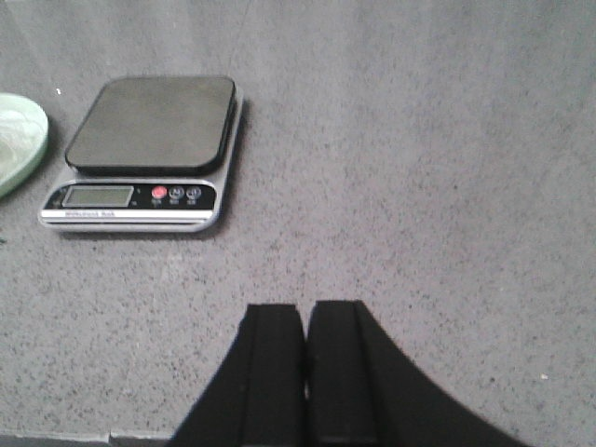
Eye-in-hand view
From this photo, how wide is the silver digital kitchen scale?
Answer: 5.6 inches or so.
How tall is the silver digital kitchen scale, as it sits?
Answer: Its top is 1.5 inches up.
